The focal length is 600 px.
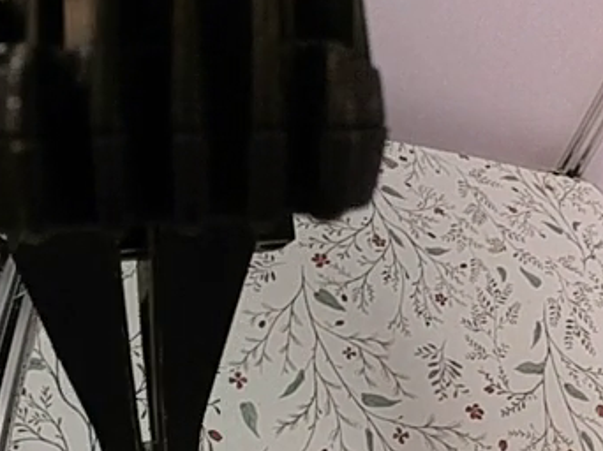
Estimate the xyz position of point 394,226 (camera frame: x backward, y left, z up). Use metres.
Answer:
(-0.654, -0.101, 0.000)

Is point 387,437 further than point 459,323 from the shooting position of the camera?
No

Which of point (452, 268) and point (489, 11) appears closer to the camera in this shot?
point (452, 268)

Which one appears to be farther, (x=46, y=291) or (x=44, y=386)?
(x=44, y=386)

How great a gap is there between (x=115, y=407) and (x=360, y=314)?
0.45m

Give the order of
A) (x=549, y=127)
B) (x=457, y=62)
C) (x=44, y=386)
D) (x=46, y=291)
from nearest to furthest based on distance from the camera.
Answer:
(x=46, y=291)
(x=44, y=386)
(x=457, y=62)
(x=549, y=127)

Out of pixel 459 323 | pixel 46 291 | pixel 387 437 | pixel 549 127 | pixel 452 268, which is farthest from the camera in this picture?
pixel 549 127

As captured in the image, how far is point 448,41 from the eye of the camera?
2.469ft

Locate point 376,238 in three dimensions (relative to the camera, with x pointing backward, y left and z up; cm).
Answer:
(-63.3, -7.9, -1.4)

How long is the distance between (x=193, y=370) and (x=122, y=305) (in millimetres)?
20

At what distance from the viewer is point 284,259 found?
0.58 meters

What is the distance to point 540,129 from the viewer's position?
0.86m

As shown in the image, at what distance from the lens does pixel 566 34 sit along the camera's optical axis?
2.458 ft

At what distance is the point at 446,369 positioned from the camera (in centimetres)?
52.5

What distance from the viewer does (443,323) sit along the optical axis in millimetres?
566

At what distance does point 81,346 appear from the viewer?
0.11 metres

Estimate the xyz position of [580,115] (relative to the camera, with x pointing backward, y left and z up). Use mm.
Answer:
(-845, -426, 173)

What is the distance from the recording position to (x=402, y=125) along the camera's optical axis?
2.758 ft

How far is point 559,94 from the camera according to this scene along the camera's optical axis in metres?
0.82

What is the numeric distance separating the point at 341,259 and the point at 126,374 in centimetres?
49.4

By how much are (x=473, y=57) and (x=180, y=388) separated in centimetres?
74.8

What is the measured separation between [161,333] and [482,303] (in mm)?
533

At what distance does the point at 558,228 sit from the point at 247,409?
0.49 m
